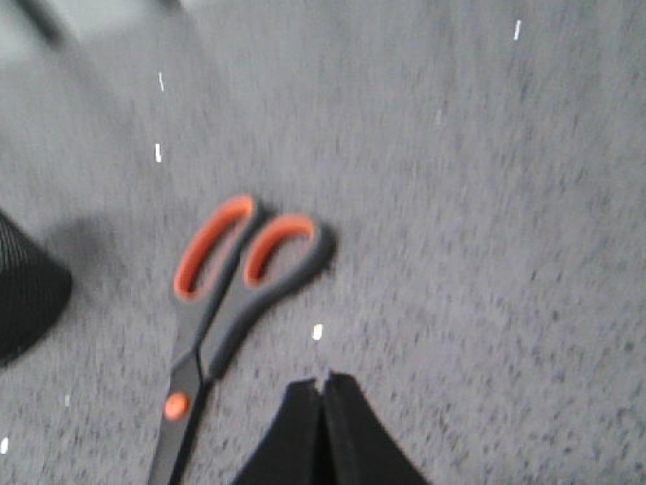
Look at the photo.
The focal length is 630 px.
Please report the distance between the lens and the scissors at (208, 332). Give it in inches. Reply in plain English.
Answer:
11.0 inches.
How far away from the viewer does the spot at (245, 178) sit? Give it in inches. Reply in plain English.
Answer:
14.3 inches or so.
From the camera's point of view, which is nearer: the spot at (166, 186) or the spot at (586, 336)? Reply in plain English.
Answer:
The spot at (586, 336) is nearer the lens.
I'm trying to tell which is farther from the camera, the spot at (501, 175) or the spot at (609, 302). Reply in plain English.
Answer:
The spot at (501, 175) is more distant.
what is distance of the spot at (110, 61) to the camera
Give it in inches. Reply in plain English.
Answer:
About 21.5 inches.
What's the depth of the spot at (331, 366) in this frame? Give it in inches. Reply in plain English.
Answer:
10.0 inches.
